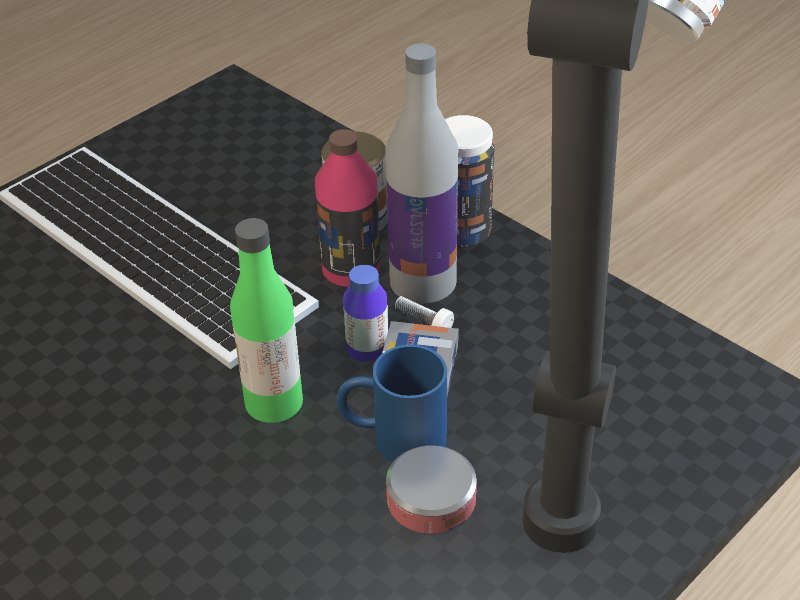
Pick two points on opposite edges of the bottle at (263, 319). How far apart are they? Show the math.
Real size: about 5.7 cm
Edge pixels: (233, 324), (293, 315)
Size in pixels = sqrt((293 - 233)^2 + (324 - 315)^2) = 61 px
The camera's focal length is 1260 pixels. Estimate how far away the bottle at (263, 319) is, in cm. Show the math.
Distance = focal length * real size / size in pixels = 1260 * 5.7 / 61 = 117.7 cm
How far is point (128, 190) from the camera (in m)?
1.548
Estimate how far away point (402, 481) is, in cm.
118.0
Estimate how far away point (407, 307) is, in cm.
137.9
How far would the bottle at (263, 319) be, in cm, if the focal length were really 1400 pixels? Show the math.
Distance = focal length * real size / size in pixels = 1400 * 5.7 / 61 = 130.8 cm
